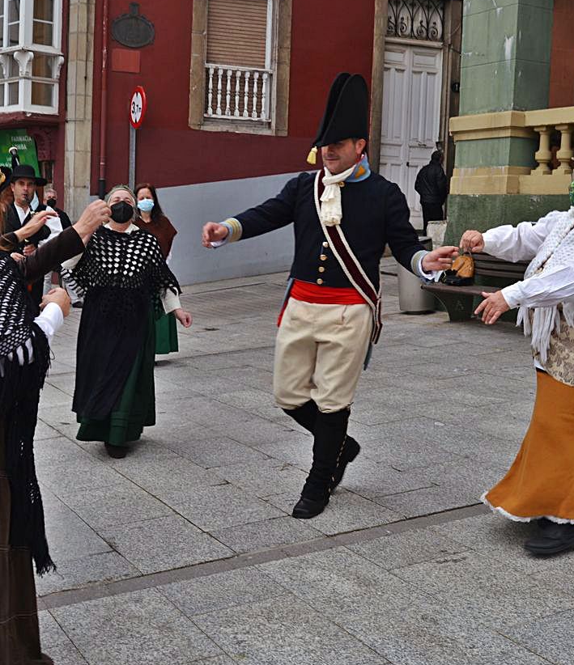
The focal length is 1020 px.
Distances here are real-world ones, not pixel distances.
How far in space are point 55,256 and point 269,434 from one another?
3536mm

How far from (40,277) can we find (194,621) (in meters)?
1.40

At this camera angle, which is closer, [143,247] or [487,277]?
[143,247]

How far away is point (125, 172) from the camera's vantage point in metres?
16.6

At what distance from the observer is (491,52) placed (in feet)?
37.1

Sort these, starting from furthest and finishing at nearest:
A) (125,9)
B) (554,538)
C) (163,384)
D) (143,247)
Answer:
(125,9), (163,384), (143,247), (554,538)

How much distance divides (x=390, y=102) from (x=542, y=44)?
24.2 ft

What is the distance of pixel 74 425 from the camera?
7067mm

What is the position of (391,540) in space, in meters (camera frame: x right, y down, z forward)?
(0.48, 0.96, 4.71)

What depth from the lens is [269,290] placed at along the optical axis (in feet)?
51.8

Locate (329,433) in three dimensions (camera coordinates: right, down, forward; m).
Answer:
(0.22, 0.51, 5.12)

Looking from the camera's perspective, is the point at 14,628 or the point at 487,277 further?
the point at 487,277

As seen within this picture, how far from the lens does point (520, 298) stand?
4280 mm

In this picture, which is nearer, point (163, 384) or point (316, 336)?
point (316, 336)

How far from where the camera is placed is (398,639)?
144 inches

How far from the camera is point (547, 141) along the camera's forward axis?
1097cm

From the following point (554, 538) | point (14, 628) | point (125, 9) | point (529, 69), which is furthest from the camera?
point (125, 9)

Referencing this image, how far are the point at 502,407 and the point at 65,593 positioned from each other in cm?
423

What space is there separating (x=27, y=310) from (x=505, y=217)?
345 inches

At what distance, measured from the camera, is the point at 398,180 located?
18683mm

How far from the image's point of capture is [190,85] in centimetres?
1689

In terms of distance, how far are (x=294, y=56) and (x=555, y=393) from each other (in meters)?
13.9

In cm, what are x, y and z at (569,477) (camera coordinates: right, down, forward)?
(127, 65, 459)
